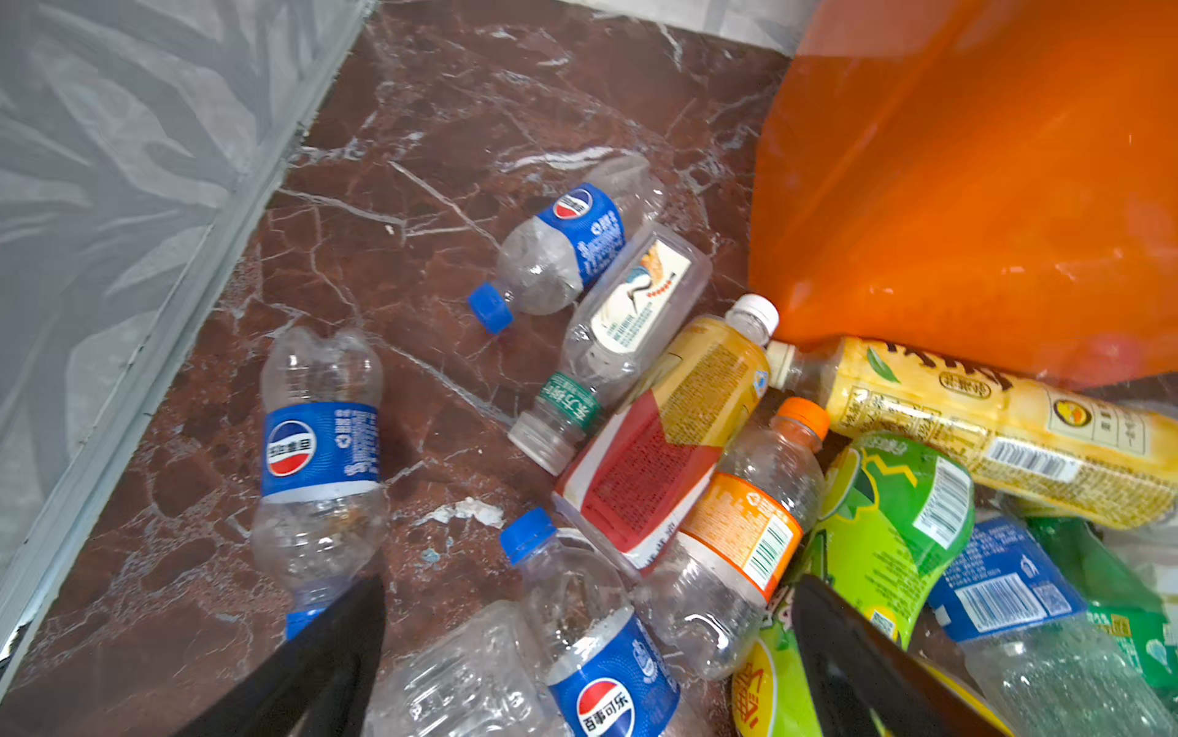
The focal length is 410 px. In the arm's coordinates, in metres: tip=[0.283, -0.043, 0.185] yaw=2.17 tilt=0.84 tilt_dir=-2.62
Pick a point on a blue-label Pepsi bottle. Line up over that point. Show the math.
Blue-label Pepsi bottle: at (605, 675)
Going straight down, the gripper lands at: (560, 569)
Error right in the image ≈ 0.021 m
Error up in the image ≈ -0.041 m
Image right, in the arm's axes = (cos(yaw), sin(yaw)) = (cos(2.17), sin(2.17)) = (-0.564, 0.826)
Image up, in the arm's axes = (-sin(yaw), cos(yaw)) = (-0.826, -0.564)
Move = error right × image right + error up × image up = 0.021 × (-0.564, 0.826) + (-0.041) × (-0.826, -0.564) = (0.022, 0.040) m
Goal = tip + move = (0.283, -0.043) + (0.022, 0.040) = (0.305, -0.003) m
Distance to move = √(0.022² + 0.040²) = 0.046 m
Lined up before the move (within 0.02 m)? 0.046 ≥ 0.02, so no
